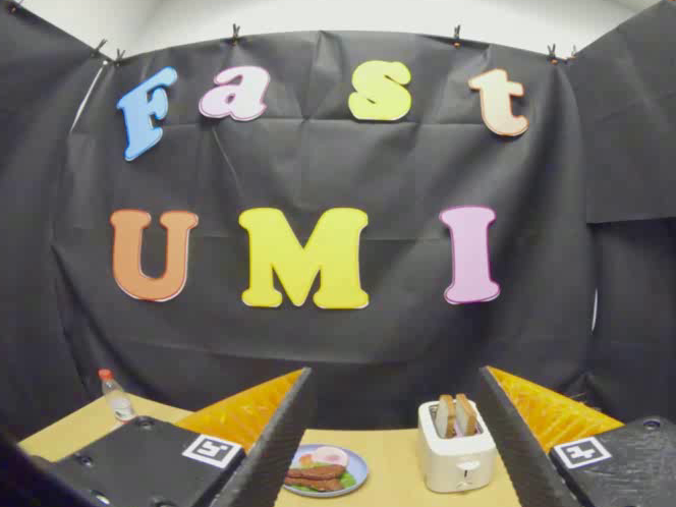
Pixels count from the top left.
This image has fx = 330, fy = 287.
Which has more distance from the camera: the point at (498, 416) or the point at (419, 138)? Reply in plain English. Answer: Of the point at (419, 138) and the point at (498, 416), the more distant from the viewpoint is the point at (419, 138).
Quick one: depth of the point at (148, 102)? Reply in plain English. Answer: Seen from the camera, the point at (148, 102) lies at a depth of 92.0 cm.
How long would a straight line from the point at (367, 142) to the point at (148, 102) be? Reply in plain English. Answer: The distance separating the point at (367, 142) and the point at (148, 102) is roughly 84.5 cm.
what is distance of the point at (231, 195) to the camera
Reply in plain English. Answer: The point at (231, 195) is at a depth of 87.7 cm.
